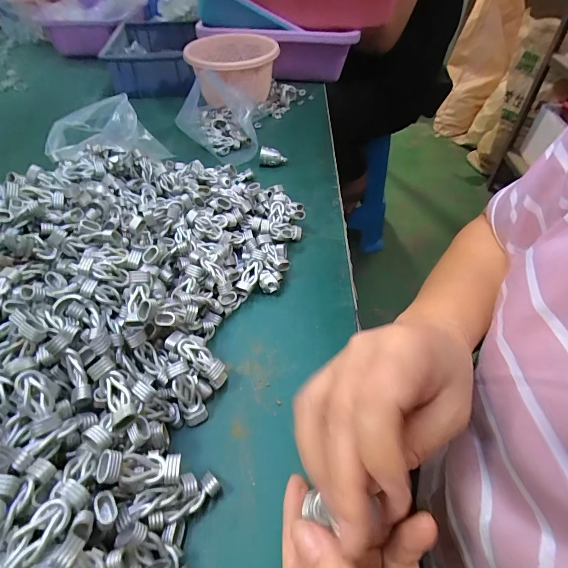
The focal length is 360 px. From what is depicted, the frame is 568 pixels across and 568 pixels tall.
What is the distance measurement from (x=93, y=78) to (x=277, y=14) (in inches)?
16.82

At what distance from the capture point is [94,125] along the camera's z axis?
47.2cm

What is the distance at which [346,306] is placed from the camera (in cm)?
33.1

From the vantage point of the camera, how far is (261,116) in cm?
58.2

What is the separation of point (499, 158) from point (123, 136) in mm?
1578

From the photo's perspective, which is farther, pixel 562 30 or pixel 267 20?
pixel 562 30

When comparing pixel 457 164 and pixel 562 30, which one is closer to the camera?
pixel 562 30

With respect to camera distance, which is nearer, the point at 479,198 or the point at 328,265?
the point at 328,265

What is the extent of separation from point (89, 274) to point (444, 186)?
1695mm

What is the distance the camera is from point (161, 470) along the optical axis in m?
0.21

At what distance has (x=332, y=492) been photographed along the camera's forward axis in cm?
15.9

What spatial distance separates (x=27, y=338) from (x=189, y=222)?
0.16 metres

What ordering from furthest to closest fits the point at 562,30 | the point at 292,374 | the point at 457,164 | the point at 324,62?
the point at 457,164 > the point at 562,30 > the point at 324,62 > the point at 292,374

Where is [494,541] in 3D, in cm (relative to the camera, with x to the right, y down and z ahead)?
(11.3, 13.8, 19.7)

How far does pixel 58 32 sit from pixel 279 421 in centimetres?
99.9

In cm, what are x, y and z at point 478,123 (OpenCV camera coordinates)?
(89.8, -74.3, 165.3)

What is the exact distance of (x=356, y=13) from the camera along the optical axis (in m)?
0.56

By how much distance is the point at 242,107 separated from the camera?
526 millimetres

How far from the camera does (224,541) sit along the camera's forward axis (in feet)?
0.69

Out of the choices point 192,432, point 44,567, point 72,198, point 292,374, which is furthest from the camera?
point 72,198

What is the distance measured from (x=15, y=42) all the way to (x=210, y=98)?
2.468 ft

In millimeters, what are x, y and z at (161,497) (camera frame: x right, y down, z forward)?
(-70, 122, 208)

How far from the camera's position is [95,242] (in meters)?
0.30
